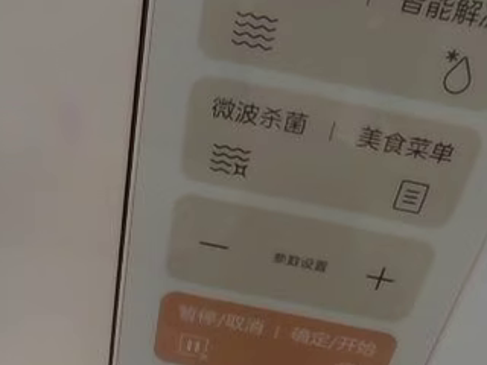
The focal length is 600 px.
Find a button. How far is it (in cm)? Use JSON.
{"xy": [251, 251], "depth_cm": 13.7}
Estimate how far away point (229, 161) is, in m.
0.126
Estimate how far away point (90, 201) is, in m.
0.135
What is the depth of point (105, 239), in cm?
14.0
